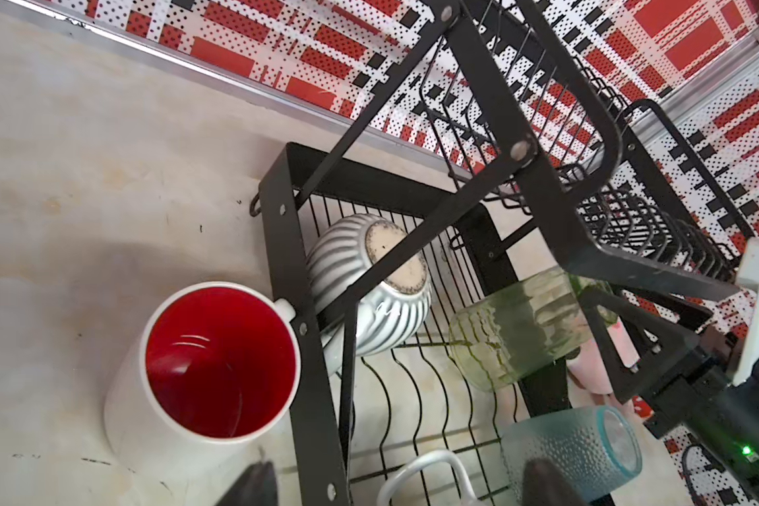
1. In standard image coordinates, is the x value of the rack near 502,79 less than half the image width?
no
2. If someone slid the mug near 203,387 farther out on the gripper's same side, would it move right or left as seen by the camera?
left
